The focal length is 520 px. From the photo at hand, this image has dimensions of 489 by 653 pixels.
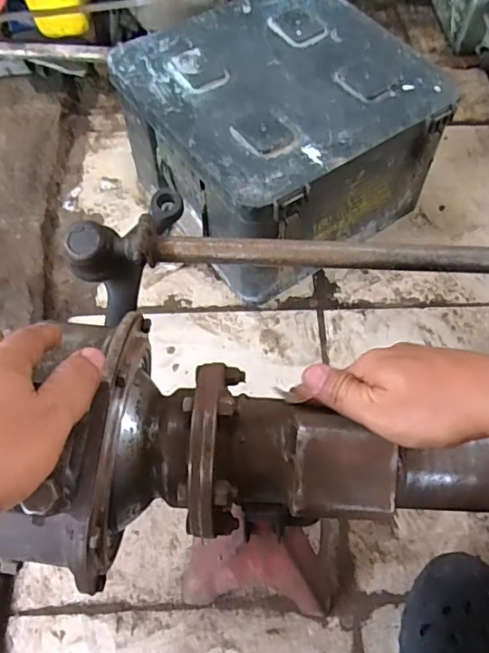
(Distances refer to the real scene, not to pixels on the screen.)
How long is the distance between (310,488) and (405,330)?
1.650 ft

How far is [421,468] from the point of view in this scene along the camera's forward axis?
1.138 feet

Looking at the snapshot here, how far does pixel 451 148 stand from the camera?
3.081 ft

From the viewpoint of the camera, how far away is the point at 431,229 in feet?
2.818

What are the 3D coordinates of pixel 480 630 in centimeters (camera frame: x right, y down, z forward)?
(24.6, 31.7, 52.8)

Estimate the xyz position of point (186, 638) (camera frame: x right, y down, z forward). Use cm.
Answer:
(-6.6, 35.0, 57.7)

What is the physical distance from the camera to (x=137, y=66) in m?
0.716

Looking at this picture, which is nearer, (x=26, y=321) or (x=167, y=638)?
(x=167, y=638)

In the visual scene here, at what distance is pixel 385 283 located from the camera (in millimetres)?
820

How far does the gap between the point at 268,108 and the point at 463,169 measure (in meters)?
0.423

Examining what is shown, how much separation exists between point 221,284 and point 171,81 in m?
0.288

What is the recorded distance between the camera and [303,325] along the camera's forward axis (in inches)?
30.88

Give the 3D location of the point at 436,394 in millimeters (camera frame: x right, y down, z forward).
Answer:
(104, 37, 279)

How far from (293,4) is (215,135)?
10.94 inches

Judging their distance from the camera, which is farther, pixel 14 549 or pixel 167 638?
pixel 167 638

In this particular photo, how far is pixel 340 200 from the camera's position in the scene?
28.14 inches

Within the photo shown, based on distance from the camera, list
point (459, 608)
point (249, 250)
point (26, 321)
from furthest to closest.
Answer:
point (26, 321)
point (459, 608)
point (249, 250)

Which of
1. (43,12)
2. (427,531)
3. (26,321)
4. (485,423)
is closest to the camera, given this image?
(485,423)

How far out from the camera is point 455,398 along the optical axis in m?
0.275

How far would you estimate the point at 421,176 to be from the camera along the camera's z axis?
0.802 metres

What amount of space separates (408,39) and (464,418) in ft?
3.488

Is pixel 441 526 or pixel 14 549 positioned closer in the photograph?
pixel 14 549

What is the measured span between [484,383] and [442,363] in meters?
0.026
